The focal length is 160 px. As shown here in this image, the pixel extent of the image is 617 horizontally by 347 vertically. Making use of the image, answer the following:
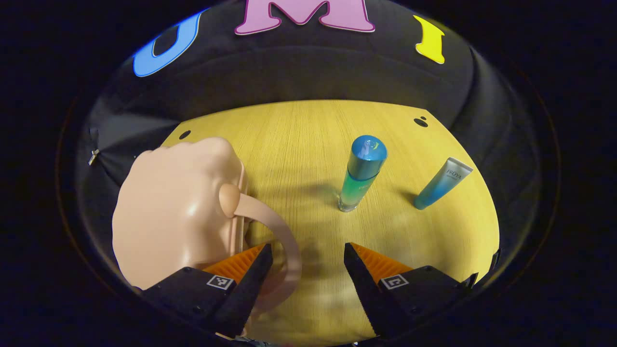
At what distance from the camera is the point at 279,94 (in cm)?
43.1

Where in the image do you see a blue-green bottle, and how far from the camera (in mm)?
(361, 174), 137 mm

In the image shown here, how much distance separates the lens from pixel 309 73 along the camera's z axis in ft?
1.174

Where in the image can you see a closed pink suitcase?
[174,212]

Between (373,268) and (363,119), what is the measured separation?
1.334ft

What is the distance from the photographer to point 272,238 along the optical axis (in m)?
0.205

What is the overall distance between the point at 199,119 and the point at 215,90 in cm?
17.5

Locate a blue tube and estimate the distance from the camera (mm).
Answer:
(441, 183), 160 mm

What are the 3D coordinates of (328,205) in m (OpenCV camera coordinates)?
(0.025, 0.050, 0.238)

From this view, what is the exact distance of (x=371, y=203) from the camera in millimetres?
237

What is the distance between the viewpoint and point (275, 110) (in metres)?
0.432

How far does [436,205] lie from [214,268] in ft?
1.129

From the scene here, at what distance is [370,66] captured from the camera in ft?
1.047

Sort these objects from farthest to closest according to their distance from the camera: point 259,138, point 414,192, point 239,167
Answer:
1. point 259,138
2. point 414,192
3. point 239,167

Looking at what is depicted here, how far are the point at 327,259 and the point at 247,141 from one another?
0.323 meters

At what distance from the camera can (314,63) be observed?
12.76 inches

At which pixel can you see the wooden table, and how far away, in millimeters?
(299, 134), 350 millimeters

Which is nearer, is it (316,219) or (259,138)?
(316,219)

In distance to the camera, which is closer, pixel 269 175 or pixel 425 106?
pixel 269 175

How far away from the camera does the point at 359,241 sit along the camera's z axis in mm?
198

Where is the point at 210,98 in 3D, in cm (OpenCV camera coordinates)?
(-34.9, -30.8, 38.8)
